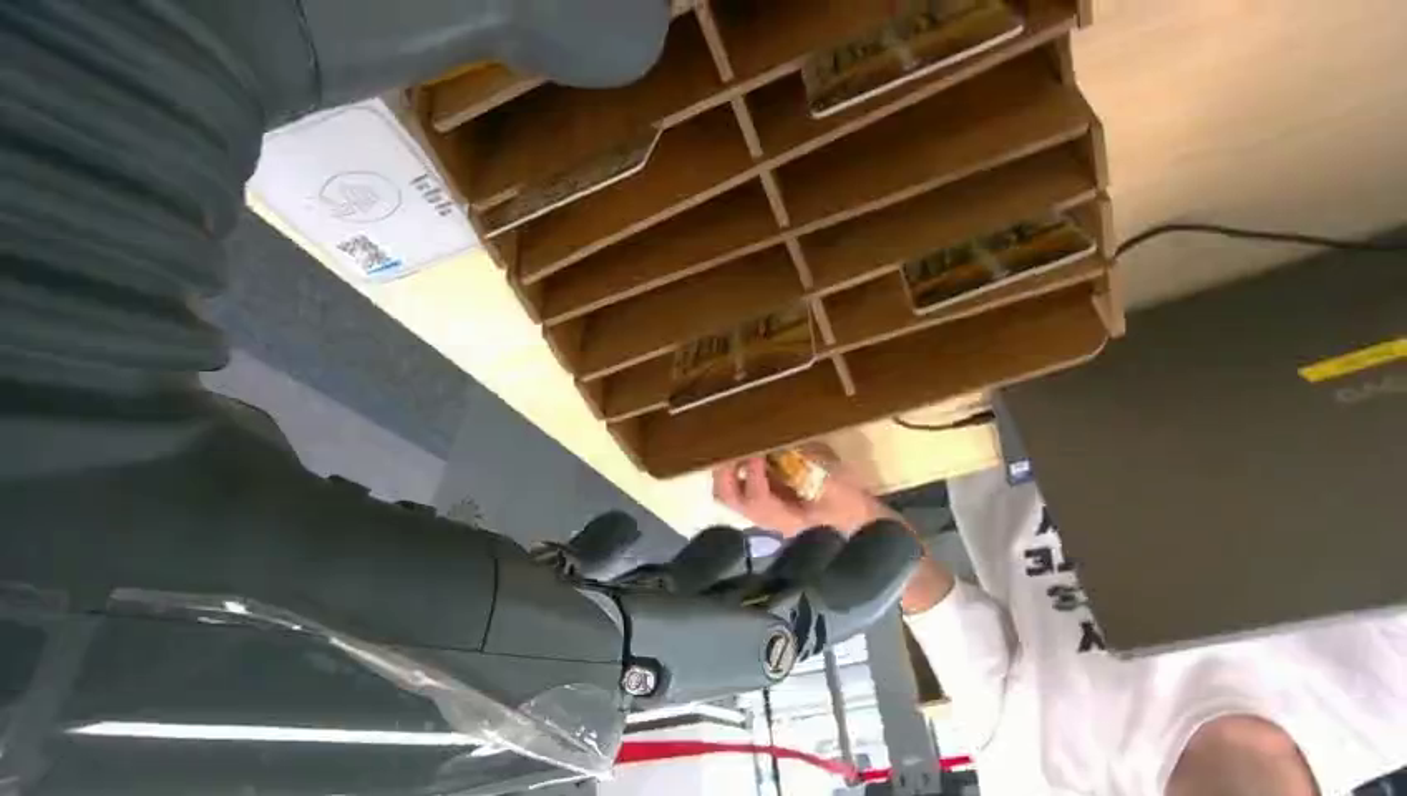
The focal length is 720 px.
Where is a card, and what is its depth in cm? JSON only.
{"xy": [749, 355], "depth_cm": 25.2}
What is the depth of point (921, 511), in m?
2.938
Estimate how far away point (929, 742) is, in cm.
305.4
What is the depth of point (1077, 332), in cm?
26.7
